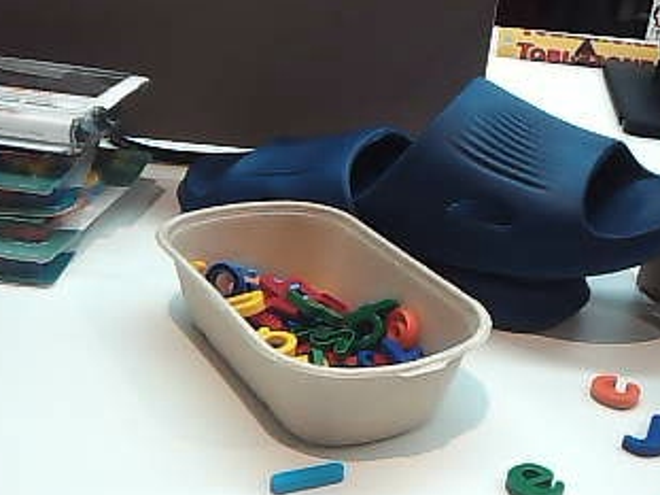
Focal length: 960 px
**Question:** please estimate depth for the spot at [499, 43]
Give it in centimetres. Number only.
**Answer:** 120

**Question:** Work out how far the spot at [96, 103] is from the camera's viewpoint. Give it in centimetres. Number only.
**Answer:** 58

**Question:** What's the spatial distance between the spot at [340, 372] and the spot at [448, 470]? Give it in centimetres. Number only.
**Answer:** 7

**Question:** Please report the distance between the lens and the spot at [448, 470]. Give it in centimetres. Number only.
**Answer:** 41

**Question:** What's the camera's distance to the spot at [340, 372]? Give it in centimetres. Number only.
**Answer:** 38

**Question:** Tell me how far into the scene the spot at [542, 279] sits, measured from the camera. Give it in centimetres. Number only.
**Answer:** 52

